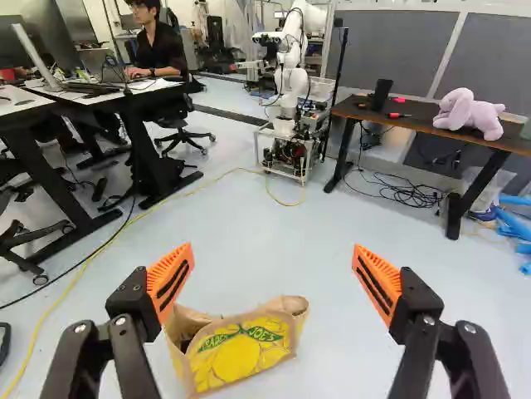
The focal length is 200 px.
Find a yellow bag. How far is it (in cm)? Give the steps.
Position in the image: (233, 348)
Edges: (170, 351), (297, 342)
Span in pixels = sqrt((297 - 170)^2 + (351 - 342)^2) = 127 px
True span ≈ 42.8 cm
Depth = focal length * true span / span in pixels = 200 * 42.8 / 127 = 67.4 cm
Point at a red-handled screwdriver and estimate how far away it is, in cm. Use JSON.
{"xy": [393, 115], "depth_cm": 114.5}
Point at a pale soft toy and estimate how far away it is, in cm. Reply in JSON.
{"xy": [460, 111], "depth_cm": 92.7}
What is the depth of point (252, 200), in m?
1.558
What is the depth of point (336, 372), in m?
0.769
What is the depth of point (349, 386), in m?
0.734
